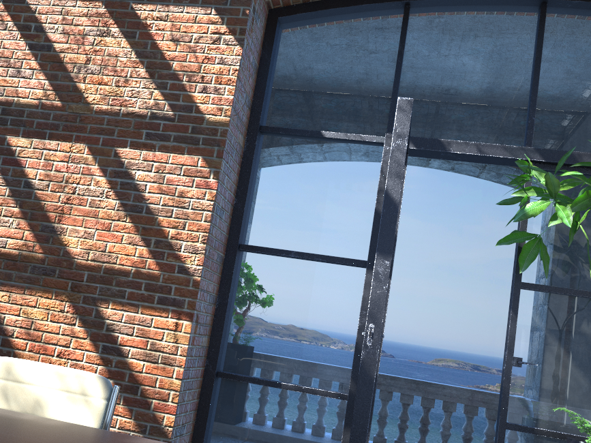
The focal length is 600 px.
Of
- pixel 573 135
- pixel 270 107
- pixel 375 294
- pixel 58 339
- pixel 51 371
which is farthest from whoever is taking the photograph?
pixel 270 107

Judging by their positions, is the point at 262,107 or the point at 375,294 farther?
the point at 262,107

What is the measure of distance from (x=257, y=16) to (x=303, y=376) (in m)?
2.34

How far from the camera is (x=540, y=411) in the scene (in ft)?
11.5

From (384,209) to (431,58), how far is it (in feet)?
4.97

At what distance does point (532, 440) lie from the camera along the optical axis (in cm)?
347

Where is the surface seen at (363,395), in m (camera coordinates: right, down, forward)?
(0.33, 0.83, 2.87)

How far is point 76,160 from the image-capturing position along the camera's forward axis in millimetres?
3784

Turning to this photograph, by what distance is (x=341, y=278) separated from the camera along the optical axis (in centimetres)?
384

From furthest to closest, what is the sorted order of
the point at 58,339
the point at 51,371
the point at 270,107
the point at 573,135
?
the point at 270,107
the point at 573,135
the point at 58,339
the point at 51,371

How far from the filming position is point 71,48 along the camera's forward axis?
3968mm

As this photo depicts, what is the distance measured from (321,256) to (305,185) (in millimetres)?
502

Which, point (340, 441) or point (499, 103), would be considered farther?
point (499, 103)

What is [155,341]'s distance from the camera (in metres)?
3.45

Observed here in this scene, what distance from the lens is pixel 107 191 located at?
3.70 meters

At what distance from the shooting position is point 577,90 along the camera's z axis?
3.88 metres

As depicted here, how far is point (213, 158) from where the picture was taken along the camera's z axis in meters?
3.64

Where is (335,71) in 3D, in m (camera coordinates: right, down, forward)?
(0.27, -1.01, 4.16)

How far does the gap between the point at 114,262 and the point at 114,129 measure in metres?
0.85

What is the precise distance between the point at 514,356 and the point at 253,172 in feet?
6.58

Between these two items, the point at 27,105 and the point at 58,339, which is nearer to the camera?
the point at 58,339

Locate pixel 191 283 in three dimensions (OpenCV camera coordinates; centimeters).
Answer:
(-61, 36, 349)

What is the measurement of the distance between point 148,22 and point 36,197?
1.32m
